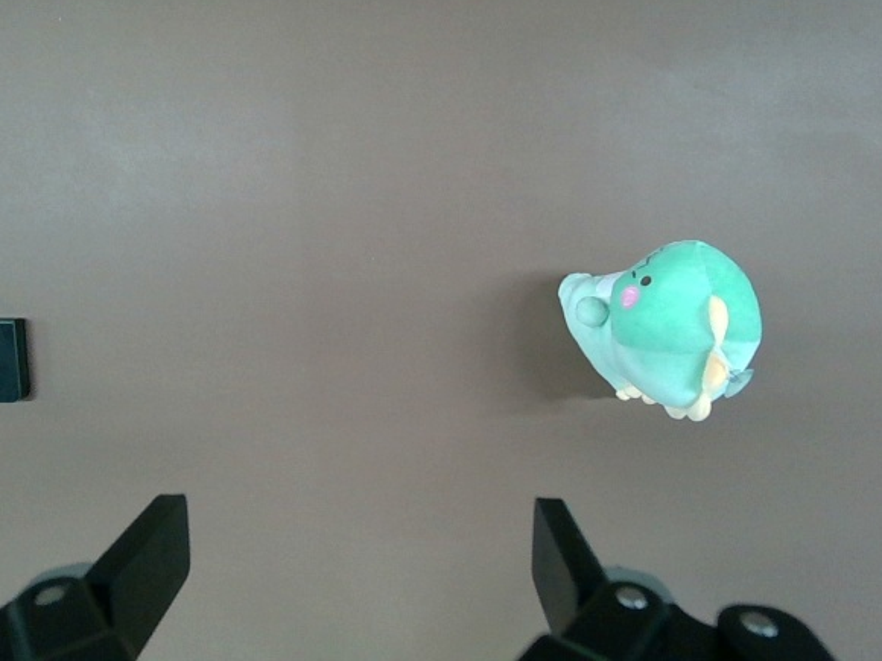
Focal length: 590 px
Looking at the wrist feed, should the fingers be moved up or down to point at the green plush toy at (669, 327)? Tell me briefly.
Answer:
Up in the wrist-cam view.
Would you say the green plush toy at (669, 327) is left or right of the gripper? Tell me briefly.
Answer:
I'm going with right.
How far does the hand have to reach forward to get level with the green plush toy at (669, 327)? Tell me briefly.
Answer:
Looks like 0.250 meters.
